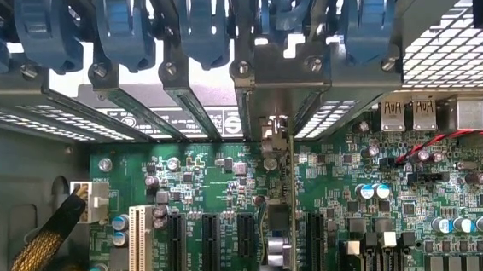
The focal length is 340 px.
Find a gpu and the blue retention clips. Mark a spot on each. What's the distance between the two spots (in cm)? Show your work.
Gpu: at (276, 220), depth ≈ 14.3 cm
Blue retention clips: at (206, 20), depth ≈ 7.9 cm
Offset across the image ≈ 6.0 cm
Depth offset = 14.3 - 7.9 = 6.4 cm
Straight-line distance = sqrt(offset across the image^2 + depth offset^2) = sqrt(6.0^2 + 6.4^2) = 8.8 cm
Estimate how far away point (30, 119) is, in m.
0.131
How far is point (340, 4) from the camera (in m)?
0.086
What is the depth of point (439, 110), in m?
0.189
